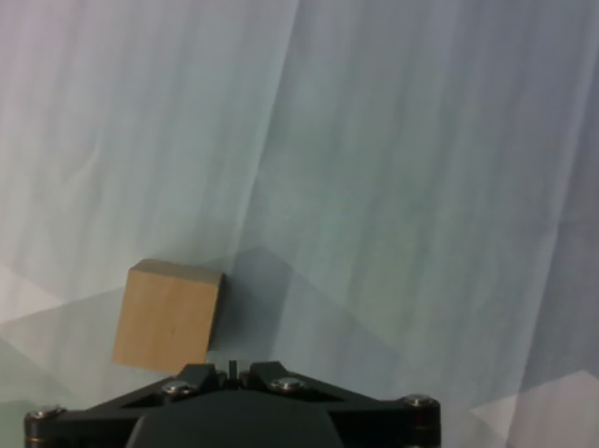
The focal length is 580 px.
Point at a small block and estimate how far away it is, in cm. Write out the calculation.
Position in the image: (169, 304)
Opposite edges: (156, 369), (177, 264)
Apparent span = sqrt((177 - 156)**2 + (369 - 264)**2) = 107 px
True span ~ 7.0 cm
Distance from the camera = focal length * true span / apparent span = 580 * 7.0 / 107 = 37.9 cm
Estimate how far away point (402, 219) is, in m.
0.429
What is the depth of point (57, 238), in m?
0.422
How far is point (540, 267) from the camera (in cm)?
43.4
